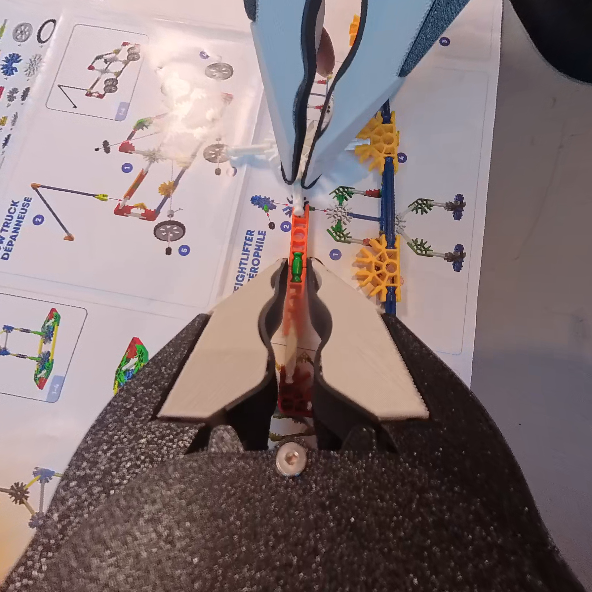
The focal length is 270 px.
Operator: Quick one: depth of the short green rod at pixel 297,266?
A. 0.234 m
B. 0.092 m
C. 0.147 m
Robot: C. 0.147 m
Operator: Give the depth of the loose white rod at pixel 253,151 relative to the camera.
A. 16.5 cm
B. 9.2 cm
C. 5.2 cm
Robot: A. 16.5 cm
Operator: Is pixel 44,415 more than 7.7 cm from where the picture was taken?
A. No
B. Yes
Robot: B. Yes
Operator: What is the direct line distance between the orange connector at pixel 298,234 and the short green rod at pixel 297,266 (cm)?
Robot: 2.1 cm
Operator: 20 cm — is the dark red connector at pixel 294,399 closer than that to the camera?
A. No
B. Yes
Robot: B. Yes
